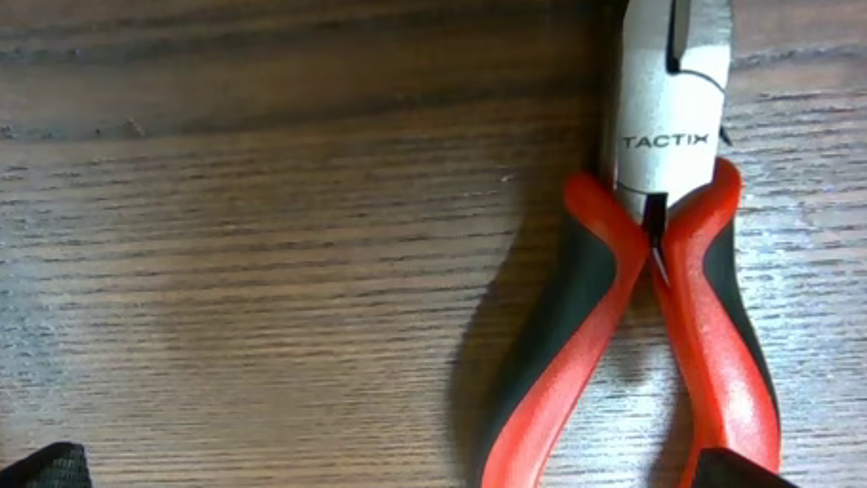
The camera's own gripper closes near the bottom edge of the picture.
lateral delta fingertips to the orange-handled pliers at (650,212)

Just about 0.034 m right.

